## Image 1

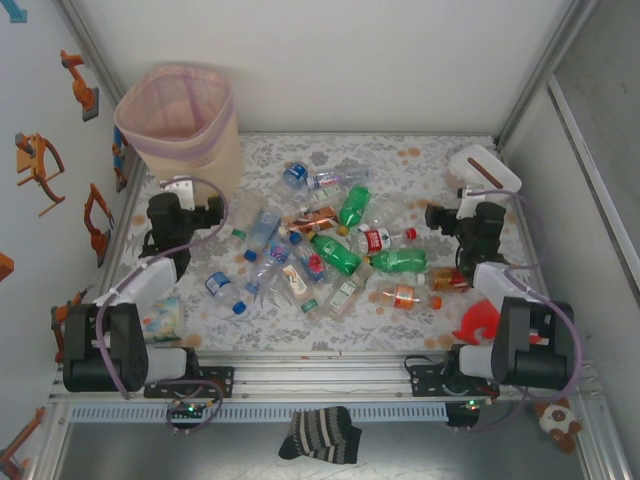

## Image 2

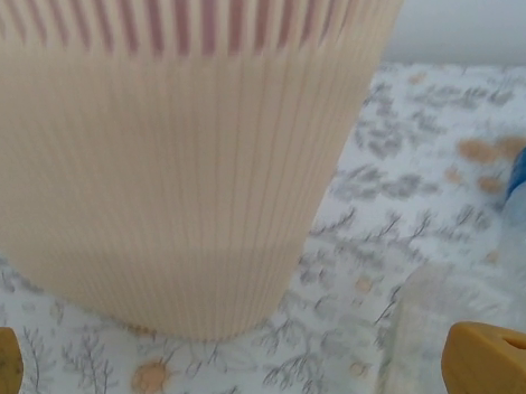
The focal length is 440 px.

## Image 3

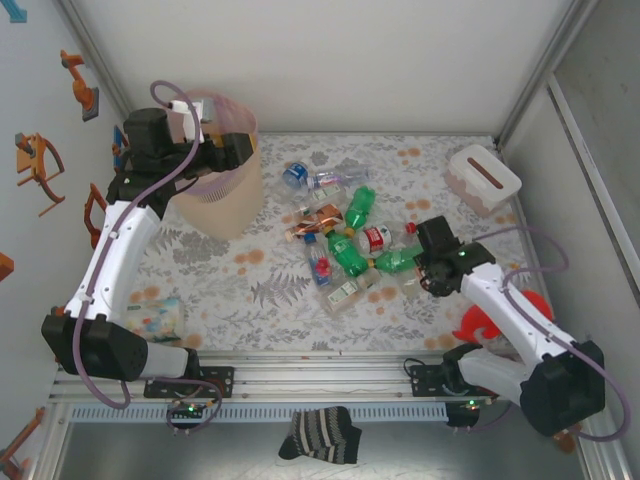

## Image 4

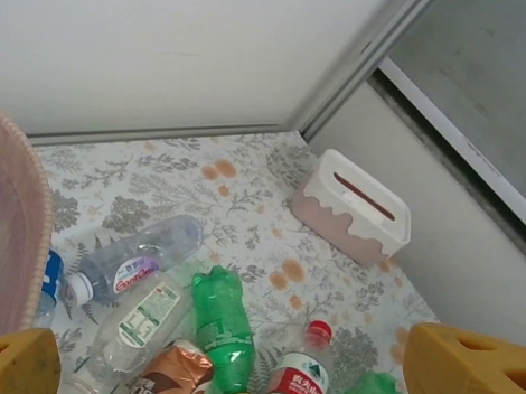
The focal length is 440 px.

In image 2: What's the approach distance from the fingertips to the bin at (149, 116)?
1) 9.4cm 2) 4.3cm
2) 4.3cm

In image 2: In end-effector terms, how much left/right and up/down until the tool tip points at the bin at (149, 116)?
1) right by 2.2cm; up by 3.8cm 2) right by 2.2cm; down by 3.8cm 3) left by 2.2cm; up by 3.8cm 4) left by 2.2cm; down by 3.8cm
3) left by 2.2cm; up by 3.8cm

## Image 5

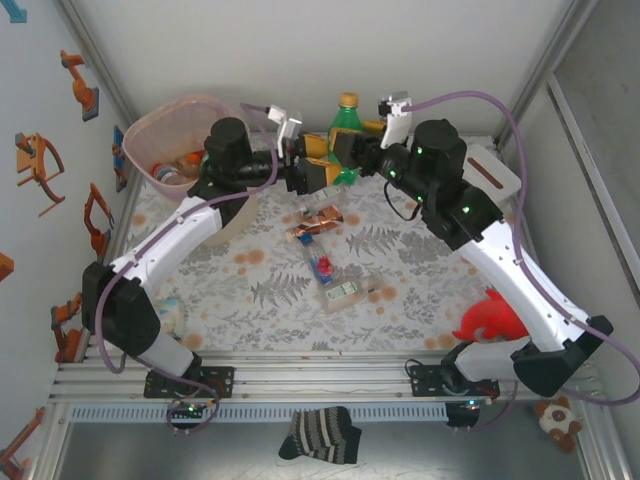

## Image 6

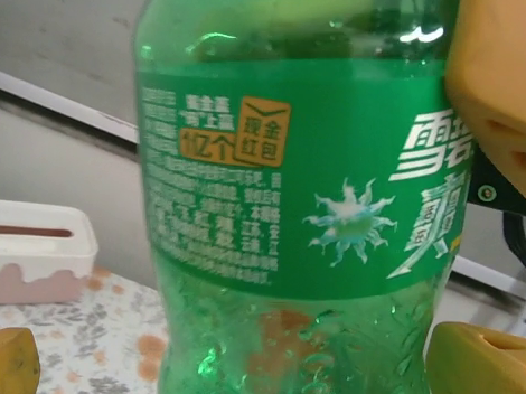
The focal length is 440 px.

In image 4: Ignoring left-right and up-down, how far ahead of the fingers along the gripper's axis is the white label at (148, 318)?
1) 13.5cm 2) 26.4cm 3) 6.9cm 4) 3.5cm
2) 26.4cm

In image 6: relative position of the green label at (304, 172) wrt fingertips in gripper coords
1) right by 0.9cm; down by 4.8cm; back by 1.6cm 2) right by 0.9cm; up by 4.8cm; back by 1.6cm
2) right by 0.9cm; up by 4.8cm; back by 1.6cm

